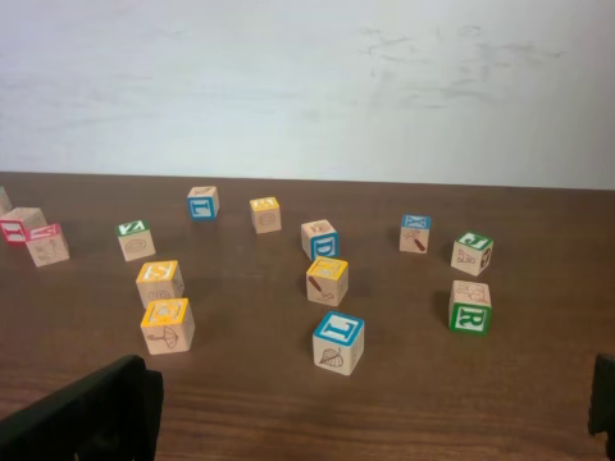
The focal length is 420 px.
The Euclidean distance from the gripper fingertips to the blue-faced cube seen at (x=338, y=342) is 0.21 m.
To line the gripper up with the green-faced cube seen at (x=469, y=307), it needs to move 0.09 m right.
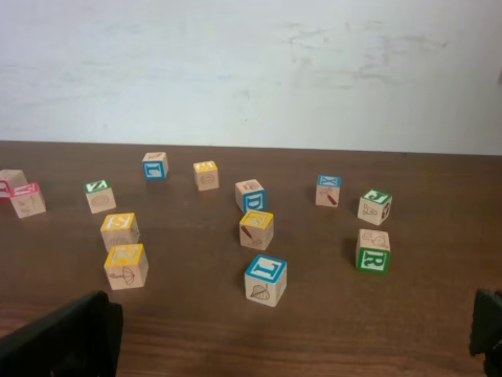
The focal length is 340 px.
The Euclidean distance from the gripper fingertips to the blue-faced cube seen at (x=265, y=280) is 0.21 m.
